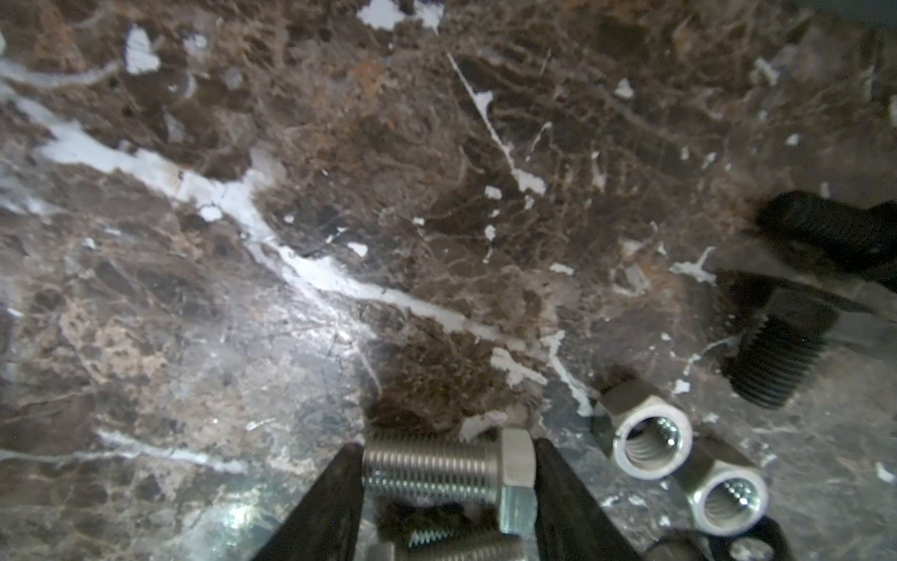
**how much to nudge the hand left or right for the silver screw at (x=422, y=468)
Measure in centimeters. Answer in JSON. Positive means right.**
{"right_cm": -0.8}

